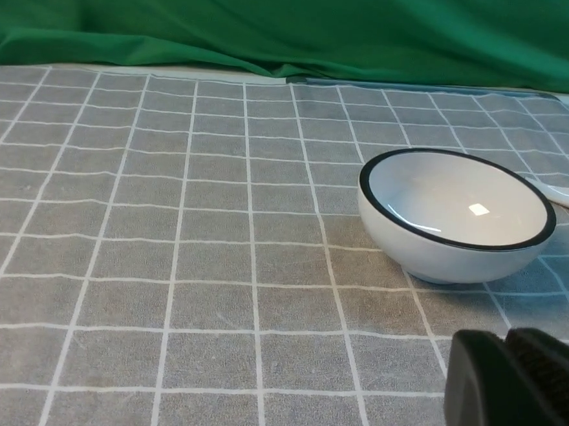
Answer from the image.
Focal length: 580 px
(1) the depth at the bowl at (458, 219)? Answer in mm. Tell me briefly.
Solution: From the lens, the bowl at (458, 219) is about 369 mm away.
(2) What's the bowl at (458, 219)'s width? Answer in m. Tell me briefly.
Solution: The width of the bowl at (458, 219) is 0.109 m.
